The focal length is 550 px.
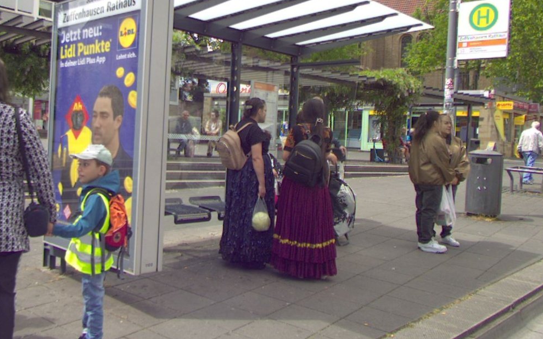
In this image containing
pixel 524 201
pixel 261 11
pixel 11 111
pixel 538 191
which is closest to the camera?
pixel 11 111

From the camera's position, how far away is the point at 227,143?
201 inches

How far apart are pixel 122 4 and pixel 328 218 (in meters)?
3.73

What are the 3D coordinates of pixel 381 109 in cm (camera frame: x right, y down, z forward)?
(363, -197, 1946)

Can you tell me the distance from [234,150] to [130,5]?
5.80 feet

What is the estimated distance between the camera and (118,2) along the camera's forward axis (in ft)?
12.6

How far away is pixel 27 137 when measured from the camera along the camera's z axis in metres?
2.46

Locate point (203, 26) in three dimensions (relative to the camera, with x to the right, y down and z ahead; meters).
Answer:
(-0.73, -1.50, 5.83)

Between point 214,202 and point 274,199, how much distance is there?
34.1 inches

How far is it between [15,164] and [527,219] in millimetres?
8557

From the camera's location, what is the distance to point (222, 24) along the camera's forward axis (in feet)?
19.1

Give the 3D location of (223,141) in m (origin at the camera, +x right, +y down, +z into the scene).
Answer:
(-0.46, -0.26, 5.15)

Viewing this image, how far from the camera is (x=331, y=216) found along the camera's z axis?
21.7 ft

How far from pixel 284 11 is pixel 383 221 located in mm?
3474

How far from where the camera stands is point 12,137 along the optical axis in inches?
97.3

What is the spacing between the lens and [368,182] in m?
13.2

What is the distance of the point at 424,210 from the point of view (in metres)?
6.80

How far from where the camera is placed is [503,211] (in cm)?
1028

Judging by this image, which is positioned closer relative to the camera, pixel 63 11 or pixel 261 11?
pixel 63 11

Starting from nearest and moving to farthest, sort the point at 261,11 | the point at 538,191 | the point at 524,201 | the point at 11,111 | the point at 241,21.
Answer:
the point at 11,111
the point at 261,11
the point at 241,21
the point at 524,201
the point at 538,191

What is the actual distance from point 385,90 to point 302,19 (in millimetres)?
13960

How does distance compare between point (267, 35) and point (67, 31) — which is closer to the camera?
point (67, 31)

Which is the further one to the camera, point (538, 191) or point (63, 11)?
point (538, 191)
